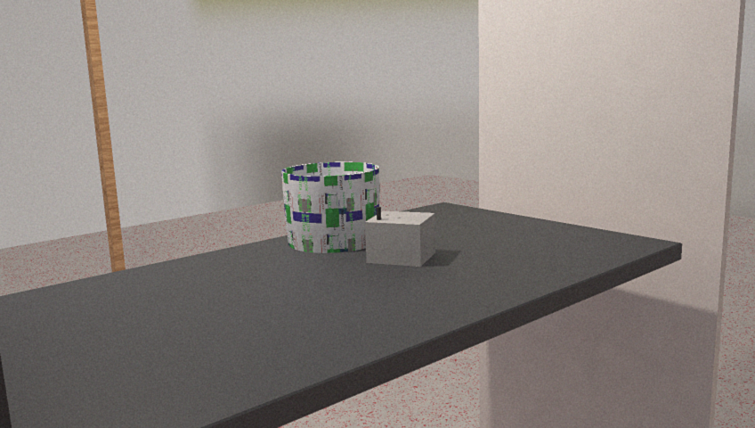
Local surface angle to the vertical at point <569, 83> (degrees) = 0 deg
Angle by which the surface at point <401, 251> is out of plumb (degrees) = 0 deg
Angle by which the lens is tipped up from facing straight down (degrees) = 78 deg
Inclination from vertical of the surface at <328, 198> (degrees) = 1 deg
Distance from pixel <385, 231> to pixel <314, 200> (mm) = 143 millimeters
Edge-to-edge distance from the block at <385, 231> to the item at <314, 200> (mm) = 29 millimeters
